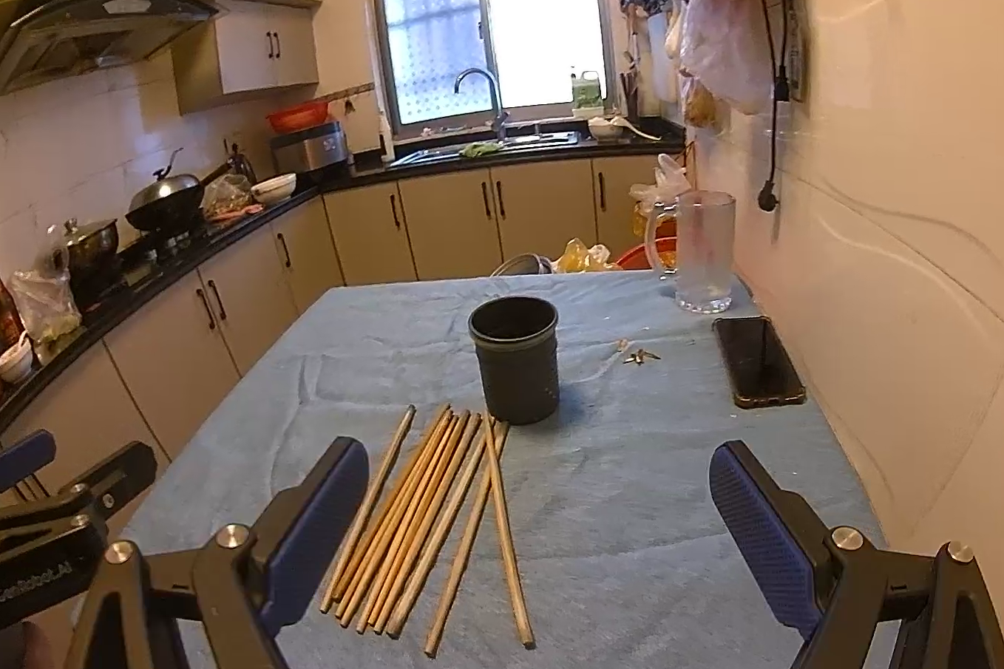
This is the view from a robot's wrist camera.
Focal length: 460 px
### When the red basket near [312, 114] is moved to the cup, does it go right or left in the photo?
right

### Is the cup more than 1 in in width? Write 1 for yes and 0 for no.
1

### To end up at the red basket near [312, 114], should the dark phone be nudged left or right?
left

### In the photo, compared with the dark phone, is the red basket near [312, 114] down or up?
up

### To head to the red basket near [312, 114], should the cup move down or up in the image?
up

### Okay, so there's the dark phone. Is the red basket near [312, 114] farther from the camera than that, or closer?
farther

